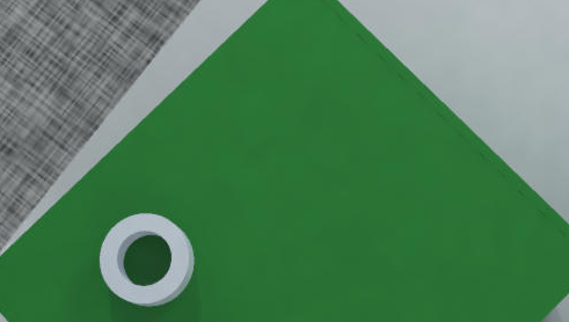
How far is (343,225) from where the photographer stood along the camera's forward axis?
0.877m

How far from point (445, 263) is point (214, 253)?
0.443 ft

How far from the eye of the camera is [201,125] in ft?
2.937

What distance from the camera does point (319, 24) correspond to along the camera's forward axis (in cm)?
89.9

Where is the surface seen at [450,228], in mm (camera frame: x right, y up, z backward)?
(96, -39, -870)

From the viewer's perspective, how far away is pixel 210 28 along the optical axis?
1.241 m

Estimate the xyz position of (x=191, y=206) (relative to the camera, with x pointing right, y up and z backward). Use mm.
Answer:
(-55, -27, -887)

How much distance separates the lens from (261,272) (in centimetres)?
87.6

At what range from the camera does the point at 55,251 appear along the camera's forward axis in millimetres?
890

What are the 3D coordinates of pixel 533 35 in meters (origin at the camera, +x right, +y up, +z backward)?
(0.203, 0.102, -1.214)

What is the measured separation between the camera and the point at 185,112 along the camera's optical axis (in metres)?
0.897

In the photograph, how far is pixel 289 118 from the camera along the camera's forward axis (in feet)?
2.923

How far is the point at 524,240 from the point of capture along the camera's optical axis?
0.865 metres
